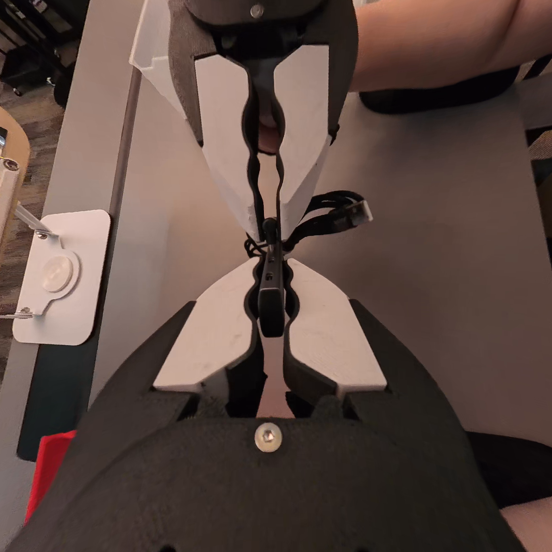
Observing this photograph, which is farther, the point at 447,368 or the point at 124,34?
the point at 124,34

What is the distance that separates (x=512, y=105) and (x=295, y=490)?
0.453 meters

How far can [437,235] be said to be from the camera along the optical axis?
0.278 metres

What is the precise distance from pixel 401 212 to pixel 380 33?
178mm

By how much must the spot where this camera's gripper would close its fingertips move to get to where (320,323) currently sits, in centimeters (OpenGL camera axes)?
(1.6, -2.6, 6.1)

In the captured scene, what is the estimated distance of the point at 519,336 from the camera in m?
0.242

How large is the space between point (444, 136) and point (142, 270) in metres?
0.463

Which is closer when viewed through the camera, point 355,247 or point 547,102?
point 355,247

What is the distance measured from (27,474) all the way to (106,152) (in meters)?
0.527

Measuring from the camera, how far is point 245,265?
0.118 metres

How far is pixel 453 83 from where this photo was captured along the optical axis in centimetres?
27.6

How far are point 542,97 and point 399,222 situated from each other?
1.203ft

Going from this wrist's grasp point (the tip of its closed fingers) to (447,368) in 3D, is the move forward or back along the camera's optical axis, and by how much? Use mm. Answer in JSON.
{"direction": "forward", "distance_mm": 107}

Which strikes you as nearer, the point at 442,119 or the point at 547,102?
the point at 442,119

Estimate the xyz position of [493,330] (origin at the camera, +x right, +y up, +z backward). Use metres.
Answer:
(0.233, -0.059, -0.248)

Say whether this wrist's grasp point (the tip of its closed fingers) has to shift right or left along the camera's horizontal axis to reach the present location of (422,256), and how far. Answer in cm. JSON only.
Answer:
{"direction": "right", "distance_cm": 17.5}

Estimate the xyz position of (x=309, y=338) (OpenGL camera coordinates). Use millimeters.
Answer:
(11, -21, -78)

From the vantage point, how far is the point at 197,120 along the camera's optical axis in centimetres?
11.6

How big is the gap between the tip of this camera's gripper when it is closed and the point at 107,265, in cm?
36.5

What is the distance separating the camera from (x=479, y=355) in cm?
24.7

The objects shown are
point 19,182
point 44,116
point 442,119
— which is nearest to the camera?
point 19,182

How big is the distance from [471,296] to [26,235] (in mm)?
2194

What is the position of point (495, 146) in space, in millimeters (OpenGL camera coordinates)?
(268, 157, -282)

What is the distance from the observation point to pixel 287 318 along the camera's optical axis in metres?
0.284

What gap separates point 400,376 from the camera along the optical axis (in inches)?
2.60

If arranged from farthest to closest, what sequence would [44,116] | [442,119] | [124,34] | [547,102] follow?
[44,116] → [124,34] → [547,102] → [442,119]

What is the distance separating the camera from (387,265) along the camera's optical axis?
28.4cm
